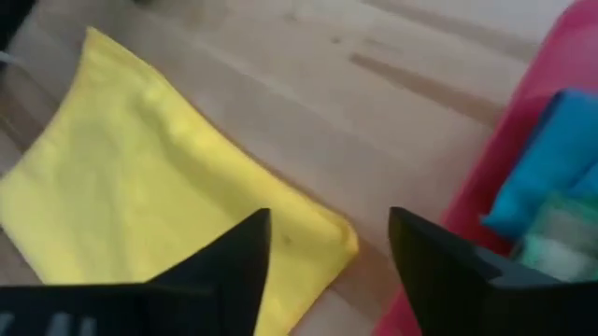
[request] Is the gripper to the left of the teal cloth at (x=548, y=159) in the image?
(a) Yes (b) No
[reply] (a)
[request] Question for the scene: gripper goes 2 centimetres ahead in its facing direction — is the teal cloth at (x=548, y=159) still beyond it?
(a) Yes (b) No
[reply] (a)
